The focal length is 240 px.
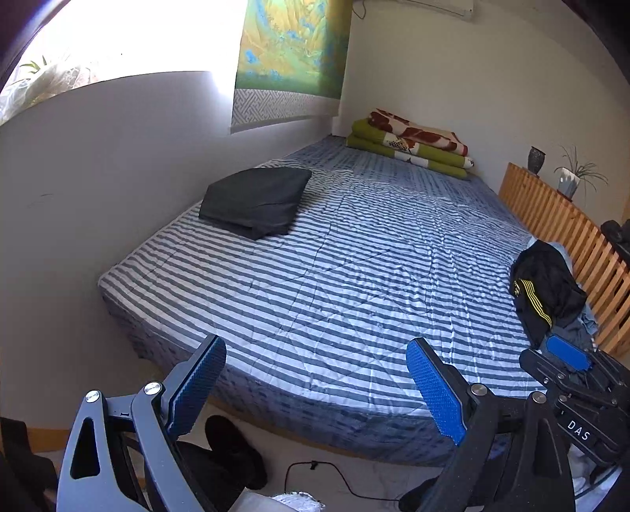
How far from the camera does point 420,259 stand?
24.04 inches

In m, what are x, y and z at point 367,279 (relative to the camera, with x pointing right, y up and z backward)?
(0.116, -0.029, -0.532)

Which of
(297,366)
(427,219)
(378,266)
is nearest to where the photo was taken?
(297,366)

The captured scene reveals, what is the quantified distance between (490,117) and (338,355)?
7.000ft

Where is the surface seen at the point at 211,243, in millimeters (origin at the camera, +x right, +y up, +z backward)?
(-270, 60, -586)

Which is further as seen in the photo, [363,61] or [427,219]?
[363,61]

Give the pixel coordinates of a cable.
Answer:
(341, 481)

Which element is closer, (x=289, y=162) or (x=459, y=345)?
(x=459, y=345)

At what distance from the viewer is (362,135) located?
155.6 cm

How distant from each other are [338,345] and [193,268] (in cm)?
36.4

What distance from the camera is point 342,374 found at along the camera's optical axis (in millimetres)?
349

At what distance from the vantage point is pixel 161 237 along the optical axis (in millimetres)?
590

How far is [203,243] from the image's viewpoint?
0.58m

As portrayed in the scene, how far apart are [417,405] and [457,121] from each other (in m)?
2.04

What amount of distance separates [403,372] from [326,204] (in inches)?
23.95

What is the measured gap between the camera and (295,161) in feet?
3.91

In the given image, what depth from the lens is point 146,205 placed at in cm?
54.3

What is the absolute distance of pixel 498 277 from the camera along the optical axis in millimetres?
581
